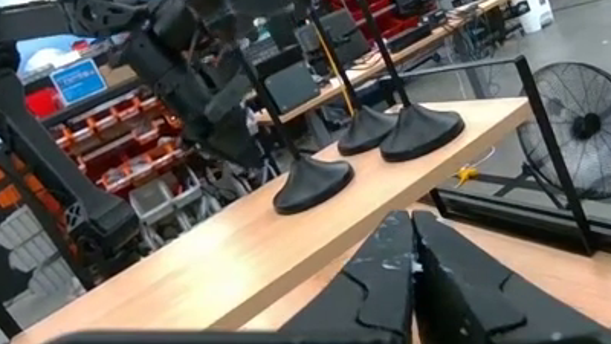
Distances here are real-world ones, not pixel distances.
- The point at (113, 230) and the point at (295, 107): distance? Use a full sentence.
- Measured point to point, the point at (113, 230) and the point at (295, 107) are 1768 millimeters apart.
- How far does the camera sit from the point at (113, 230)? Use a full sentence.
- Measured from the camera, the point at (113, 230) is 710 millimeters away.
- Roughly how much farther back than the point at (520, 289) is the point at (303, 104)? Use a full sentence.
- Taking the point at (520, 289) as the reference, the point at (303, 104) is farther away by 2361 millimeters.
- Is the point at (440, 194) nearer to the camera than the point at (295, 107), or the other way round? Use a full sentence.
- Of the point at (295, 107) and the point at (440, 194), the one in front from the camera's view is the point at (440, 194).
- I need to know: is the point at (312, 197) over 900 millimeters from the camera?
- No.
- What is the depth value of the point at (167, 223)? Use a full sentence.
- The point at (167, 223) has a depth from the camera of 2414 millimeters.
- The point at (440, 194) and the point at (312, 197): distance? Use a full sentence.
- The point at (440, 194) and the point at (312, 197) sit about 274 millimeters from each other.
